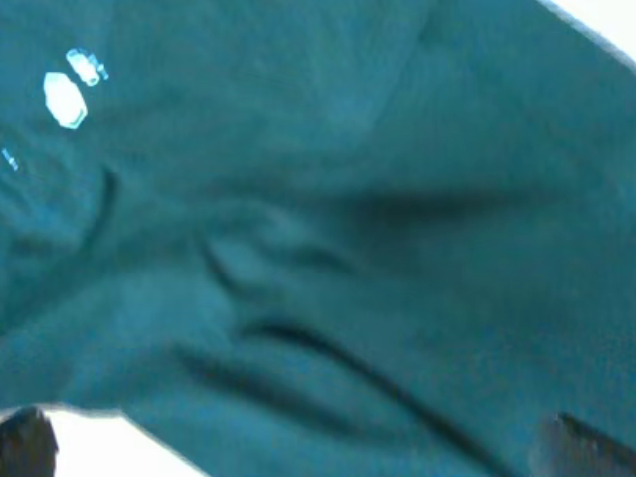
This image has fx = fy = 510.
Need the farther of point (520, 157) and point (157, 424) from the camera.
Point (157, 424).
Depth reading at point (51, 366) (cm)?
33.9 cm.
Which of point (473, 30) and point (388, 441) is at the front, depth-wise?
Point (473, 30).
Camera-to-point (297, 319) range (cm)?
30.1 cm.
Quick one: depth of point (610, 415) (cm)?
27.6 cm.
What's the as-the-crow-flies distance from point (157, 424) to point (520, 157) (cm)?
27.8 cm.
